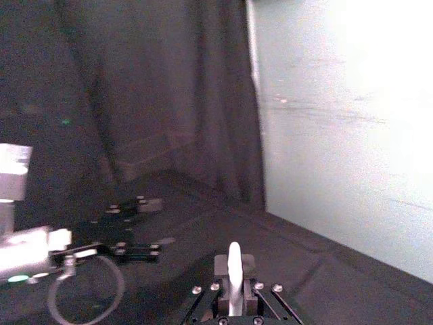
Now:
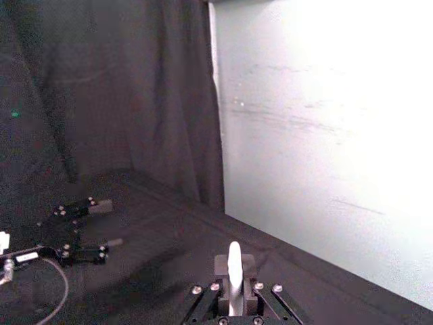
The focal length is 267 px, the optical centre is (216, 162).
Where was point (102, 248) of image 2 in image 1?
[155, 247]
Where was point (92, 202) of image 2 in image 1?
[142, 200]
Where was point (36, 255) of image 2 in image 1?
[94, 252]
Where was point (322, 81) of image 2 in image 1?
[373, 71]
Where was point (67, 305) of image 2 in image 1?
[123, 301]
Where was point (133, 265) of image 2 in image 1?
[183, 264]
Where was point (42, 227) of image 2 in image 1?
[98, 224]
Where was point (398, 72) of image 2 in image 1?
out of view
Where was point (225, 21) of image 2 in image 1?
[264, 18]
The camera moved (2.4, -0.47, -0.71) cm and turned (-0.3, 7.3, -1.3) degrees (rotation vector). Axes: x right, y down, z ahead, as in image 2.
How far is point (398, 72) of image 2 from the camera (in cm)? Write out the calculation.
Same point in image 1: out of view, so can't triangulate
Depth by eye ≈ 54.5 cm
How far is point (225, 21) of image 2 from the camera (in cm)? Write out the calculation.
Same point in image 1: (264, 18)
Lens distortion: small
Without the rotation = (264, 18) rotated by (0.3, -7.3, 1.3) degrees = (233, 19)
Shift in x = 233 − 225 = 8 px, too small to triangulate
Depth by eye ≈ 78.7 cm
